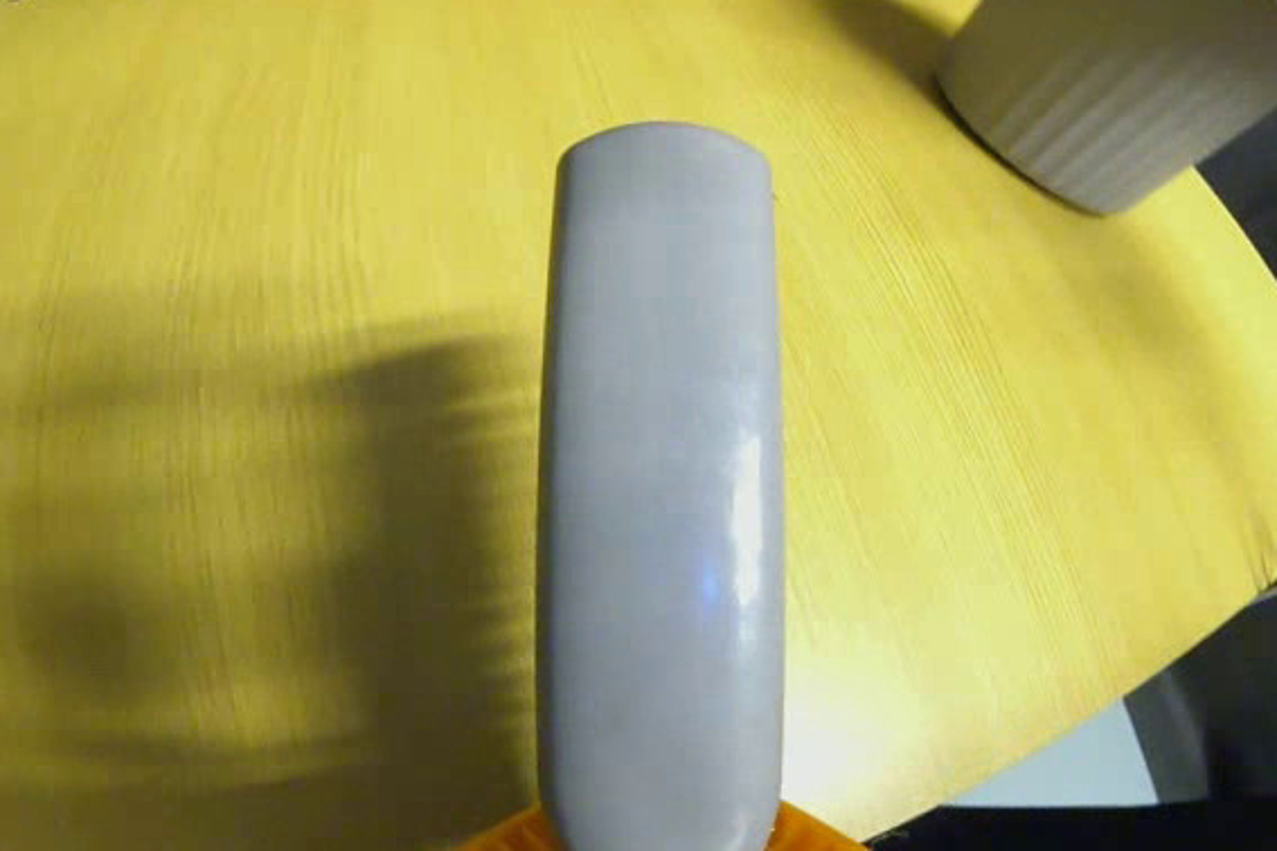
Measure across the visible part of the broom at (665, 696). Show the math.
Physical size ≈ 3.4 cm
Edge pixels: (541, 696), (782, 696)
Size in pixels = 782 - 541 = 241 px
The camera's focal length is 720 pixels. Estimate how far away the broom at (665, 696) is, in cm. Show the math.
Depth = focal length · physical size / size in pixels = 720 · 3.4 / 241 = 10.2 cm
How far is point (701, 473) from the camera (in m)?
0.100
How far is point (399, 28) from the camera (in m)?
0.246
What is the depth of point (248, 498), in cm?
17.4
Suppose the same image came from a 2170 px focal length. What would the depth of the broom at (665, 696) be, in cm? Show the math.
Depth = focal length · physical size / size in pixels = 2170 · 3.4 / 241 = 30.6 cm
